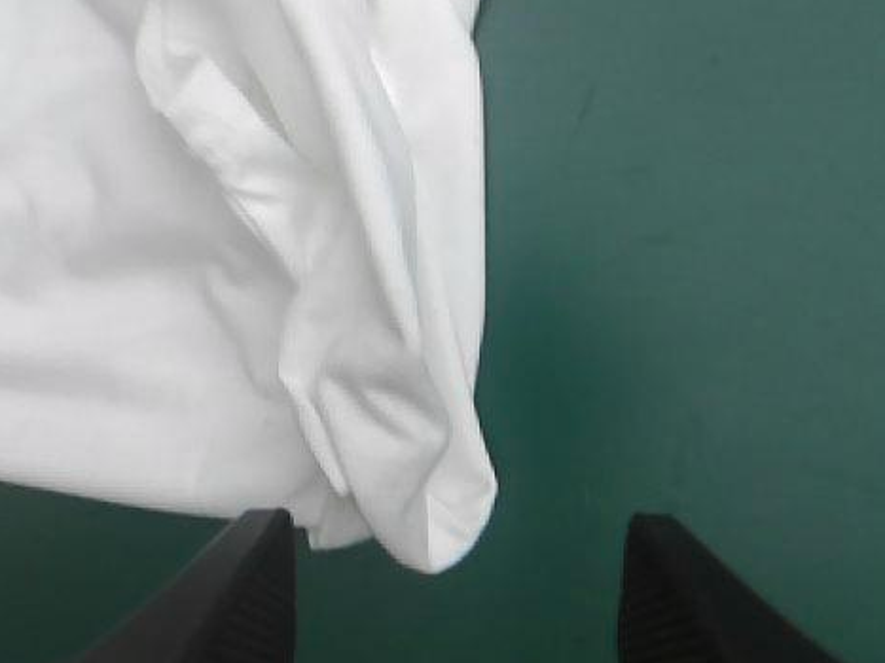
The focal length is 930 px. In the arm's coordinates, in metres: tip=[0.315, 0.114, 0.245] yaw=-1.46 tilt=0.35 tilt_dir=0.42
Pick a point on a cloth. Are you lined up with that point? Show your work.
Cloth: pixel (165, 163)
Spot straight below the gripper: (508, 429)
Error right in the image ≈ -0.100 m
Error up in the image ≈ 0.077 m
Image right, in the arm's axes = (cos(yaw), sin(yaw)) = (cos(-1.46), sin(-1.46)) = (0.111, -0.994)
Image up, in the arm's axes = (-sin(yaw), cos(yaw)) = (0.994, 0.111)
Move = error right × image right + error up × image up = -0.100 × (0.111, -0.994) + 0.077 × (0.994, 0.111) = (0.065, 0.108) m
New position = tip + move = (0.315, 0.114) + (0.065, 0.108) = (0.380, 0.222) m
Distance to move = √(0.065² + 0.108²) = 0.126 m
Lined up (within 0.02 m)? 0.126 ≥ 0.02, so no
